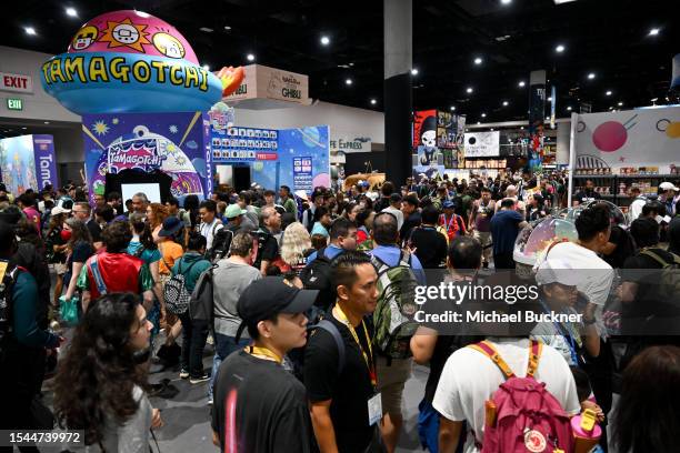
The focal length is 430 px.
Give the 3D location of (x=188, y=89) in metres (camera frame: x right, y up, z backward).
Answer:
(-2.59, 2.34, -7.34)

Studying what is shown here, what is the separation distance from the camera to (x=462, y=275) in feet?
7.73

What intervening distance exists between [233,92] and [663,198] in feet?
34.1

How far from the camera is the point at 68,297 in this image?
411 cm

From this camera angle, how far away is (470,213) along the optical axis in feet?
26.8

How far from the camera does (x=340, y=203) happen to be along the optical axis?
7824mm

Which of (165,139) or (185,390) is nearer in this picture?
(185,390)

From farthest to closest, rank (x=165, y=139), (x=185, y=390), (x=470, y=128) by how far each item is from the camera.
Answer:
(x=470, y=128) > (x=165, y=139) > (x=185, y=390)

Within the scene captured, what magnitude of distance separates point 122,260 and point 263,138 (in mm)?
11848

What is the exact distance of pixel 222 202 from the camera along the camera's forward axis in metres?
6.66

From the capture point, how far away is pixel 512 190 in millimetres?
7629

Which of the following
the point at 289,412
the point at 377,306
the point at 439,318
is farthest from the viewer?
the point at 377,306

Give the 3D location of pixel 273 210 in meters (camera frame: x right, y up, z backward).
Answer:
(-0.76, 0.19, -4.97)

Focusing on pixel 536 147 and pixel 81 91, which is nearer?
pixel 81 91

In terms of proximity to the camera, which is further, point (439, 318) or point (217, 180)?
point (217, 180)

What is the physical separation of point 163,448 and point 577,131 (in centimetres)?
746

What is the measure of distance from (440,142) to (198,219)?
15888 millimetres

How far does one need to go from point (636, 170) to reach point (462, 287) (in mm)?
6423

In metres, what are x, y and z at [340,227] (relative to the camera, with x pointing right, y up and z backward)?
(0.00, 0.00, -3.42)

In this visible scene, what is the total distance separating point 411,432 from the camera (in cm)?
318

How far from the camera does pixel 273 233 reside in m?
4.94

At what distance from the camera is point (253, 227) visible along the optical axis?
15.8ft

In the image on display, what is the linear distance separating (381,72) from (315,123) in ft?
19.6
